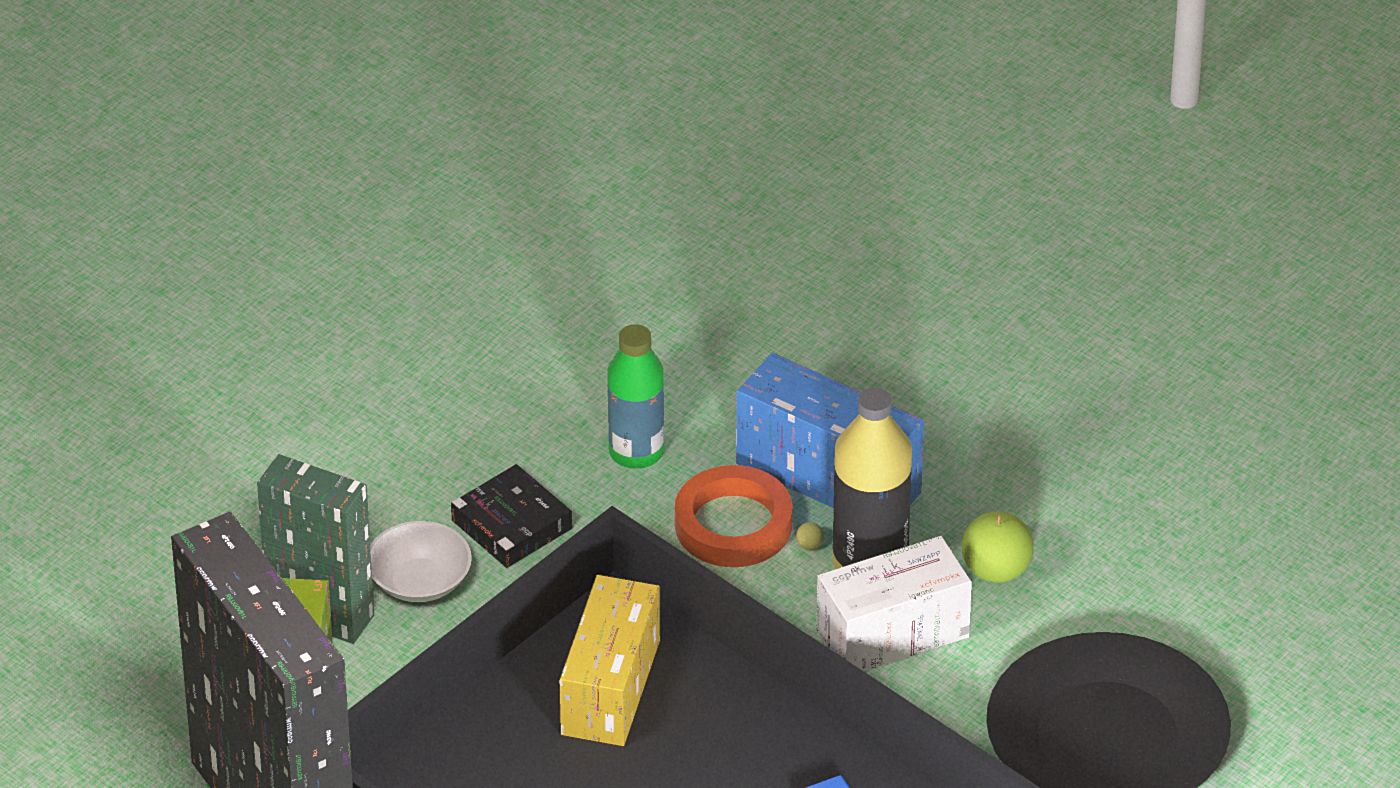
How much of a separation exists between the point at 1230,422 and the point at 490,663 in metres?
0.762

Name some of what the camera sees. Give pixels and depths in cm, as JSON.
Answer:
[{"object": "box", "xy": [894, 604], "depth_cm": 529.4}]

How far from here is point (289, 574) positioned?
5.335 meters

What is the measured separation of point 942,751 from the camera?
5.196 meters

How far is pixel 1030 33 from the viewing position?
596.5 cm

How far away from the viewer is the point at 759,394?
545.4cm

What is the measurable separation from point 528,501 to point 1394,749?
2.732ft

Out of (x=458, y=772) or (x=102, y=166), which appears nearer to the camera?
(x=458, y=772)

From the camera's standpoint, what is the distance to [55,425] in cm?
556.4

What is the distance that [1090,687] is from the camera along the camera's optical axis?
5.317 metres

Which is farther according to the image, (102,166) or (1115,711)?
(102,166)

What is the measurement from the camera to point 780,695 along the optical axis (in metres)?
5.312

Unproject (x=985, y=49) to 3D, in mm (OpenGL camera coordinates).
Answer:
(289, 348, -5947)

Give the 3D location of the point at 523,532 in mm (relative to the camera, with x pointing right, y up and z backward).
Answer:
(-163, -128, -5427)

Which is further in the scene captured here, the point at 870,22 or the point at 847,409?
the point at 870,22

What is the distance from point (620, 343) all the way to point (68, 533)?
0.543m

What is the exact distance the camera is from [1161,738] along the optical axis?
17.300 feet

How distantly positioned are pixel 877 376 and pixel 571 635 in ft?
1.461
